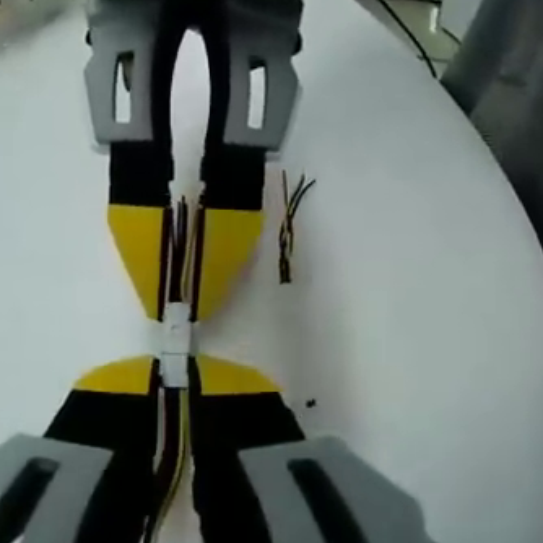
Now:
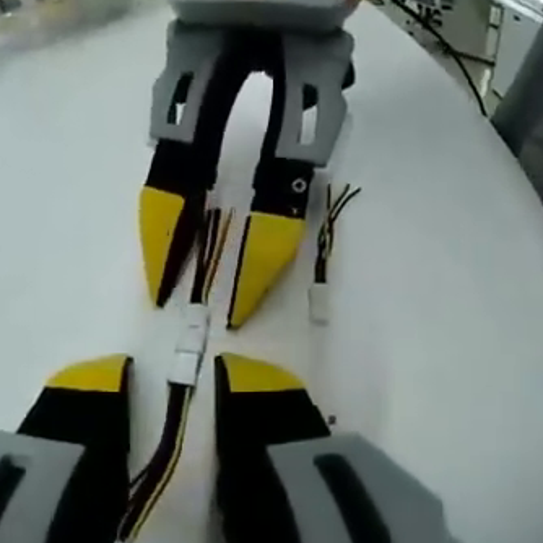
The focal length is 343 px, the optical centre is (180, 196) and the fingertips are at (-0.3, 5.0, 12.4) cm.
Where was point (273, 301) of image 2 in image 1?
[245, 298]
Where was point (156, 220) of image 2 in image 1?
[135, 238]
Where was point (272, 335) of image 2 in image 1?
[247, 329]
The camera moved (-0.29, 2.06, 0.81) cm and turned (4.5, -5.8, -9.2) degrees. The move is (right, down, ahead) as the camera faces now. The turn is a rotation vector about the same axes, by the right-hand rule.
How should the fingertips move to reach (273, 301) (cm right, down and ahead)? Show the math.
Same point in image 1: (245, 298)
Lens distortion: small
Without the rotation = (245, 298) rotated by (-4.5, 5.8, 9.2) degrees = (264, 343)
Parallax in y = 343 - 301 = 42 px
Pixels from centre = 343 - 196 = 147 px
Depth = (focal length × move down - pixels from centre × move ahead) / parallax = (343 × 2.06 - 147 × 0.81) / 42 = (706.58 - 119.07) / 42 = 587.51 / 42 = 14.0 cm
Right of the camera ≈ 4.1 cm
Down from the camera ≈ 4.5 cm
From the fingertips = (right, down, depth) - fingertips = (4.1, 4.5, 14.0) - (-0.3, 5.0, 12.4) = (4.4, -0.5, 1.6) cm
Would closing now pinch that exact spot? no
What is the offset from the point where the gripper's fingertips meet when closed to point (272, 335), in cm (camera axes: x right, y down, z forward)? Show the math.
Same point in image 1: (247, 329)
Lens distortion: large, but it mostly cancels out here
Without the rotation = (247, 329) rotated by (-4.5, 5.8, 9.2) degrees = (261, 377)
Parallax in y = 377 - 335 = 42 px
Pixels from centre = 377 - 196 = 181 px
Depth = (focal length × move down - pixels from centre × move ahead) / parallax = (343 × 2.06 - 181 × 0.81) / 42 = (706.58 - 146.61) / 42 = 559.97 / 42 = 13.3 cm
Right of the camera ≈ 3.9 cm
Down from the camera ≈ 5.9 cm
From the fingertips = (right, down, depth) - fingertips = (3.9, 5.9, 13.3) - (-0.3, 5.0, 12.4) = (4.2, 0.9, 0.9) cm
Would closing now pinch that exact spot? maybe
